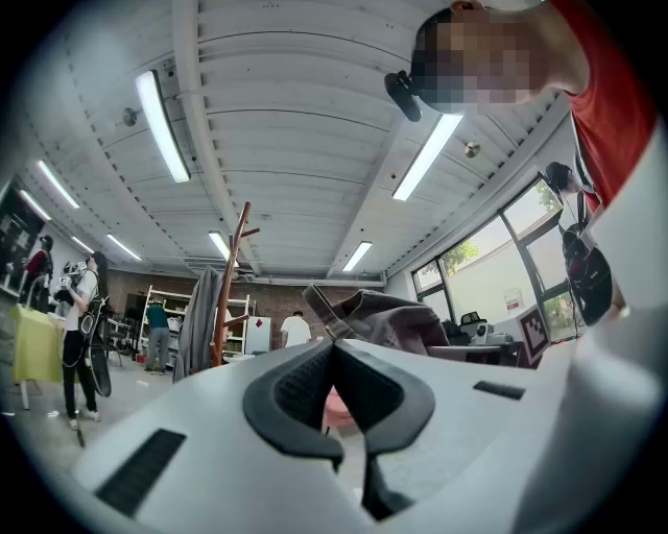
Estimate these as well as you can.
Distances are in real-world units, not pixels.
Based on this photo, what's the distance between the spot at pixel 194,347 and the spot at pixel 450,202?
I'd say 3.37 metres.
Guess how far the spot at pixel 438,239 is from the lens.
I'd say 2.85 metres.
What's the depth to the spot at pixel 450,202?
It's about 2.22 metres away.
Say whether the spot at pixel 351,126 sits closer to the lens than the spot at pixel 194,347 does.
No.
Estimate the camera's range to the spot at pixel 329,177.
It's about 1.86 metres away.
Is it the spot at pixel 450,281 or the spot at pixel 289,174 that's closer to the camera?
The spot at pixel 289,174 is closer.
